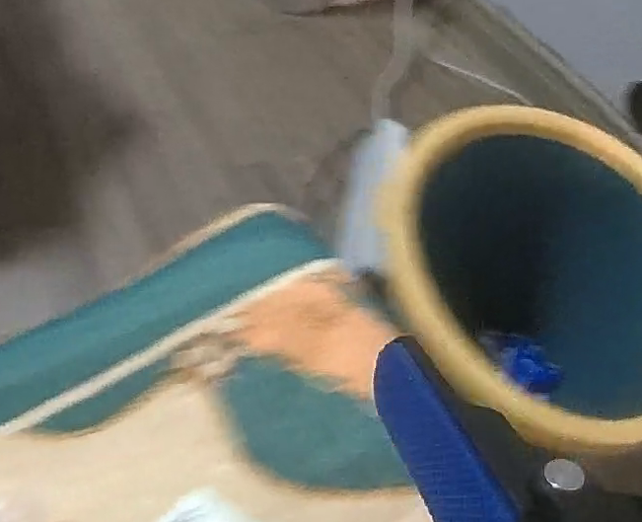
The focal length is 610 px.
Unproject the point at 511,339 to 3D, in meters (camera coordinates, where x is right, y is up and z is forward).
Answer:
(0.181, -0.075, 0.549)

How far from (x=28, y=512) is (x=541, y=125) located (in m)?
0.42

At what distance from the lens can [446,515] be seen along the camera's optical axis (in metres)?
0.09

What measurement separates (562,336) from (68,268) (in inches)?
20.19

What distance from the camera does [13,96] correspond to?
0.70 m

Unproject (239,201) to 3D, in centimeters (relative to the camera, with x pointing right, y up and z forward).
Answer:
(-9.6, 7.0, 70.9)

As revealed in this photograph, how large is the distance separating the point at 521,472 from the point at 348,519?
219 mm

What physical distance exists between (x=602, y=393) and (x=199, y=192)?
498 millimetres

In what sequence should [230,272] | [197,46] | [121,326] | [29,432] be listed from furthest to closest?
[197,46] > [230,272] > [121,326] > [29,432]

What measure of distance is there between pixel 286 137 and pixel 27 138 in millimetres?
352

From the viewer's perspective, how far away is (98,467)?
280mm

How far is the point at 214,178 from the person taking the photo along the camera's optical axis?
2.394 feet

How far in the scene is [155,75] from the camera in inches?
33.21

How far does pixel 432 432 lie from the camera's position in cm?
10.0

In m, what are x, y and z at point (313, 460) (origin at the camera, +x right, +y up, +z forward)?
(0.000, -0.100, 0.296)

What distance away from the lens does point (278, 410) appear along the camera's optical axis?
31.0cm

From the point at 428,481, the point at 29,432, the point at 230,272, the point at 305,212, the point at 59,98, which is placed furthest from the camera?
the point at 59,98

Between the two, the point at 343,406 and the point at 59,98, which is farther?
the point at 59,98

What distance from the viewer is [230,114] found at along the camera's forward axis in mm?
801

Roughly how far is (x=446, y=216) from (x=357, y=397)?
0.589 ft

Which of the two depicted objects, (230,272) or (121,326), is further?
(230,272)

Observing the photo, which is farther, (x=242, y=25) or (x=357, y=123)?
(x=242, y=25)

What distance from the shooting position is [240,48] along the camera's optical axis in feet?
2.96
